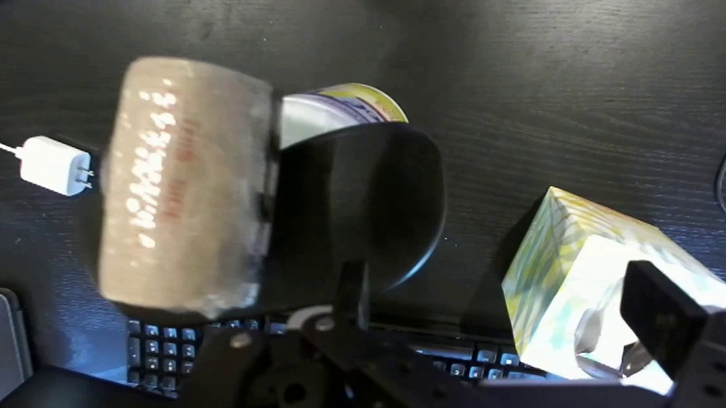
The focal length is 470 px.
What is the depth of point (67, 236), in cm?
48.8
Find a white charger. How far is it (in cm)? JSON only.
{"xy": [54, 169], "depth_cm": 43.5}
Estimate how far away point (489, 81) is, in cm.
41.2
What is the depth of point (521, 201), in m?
0.445
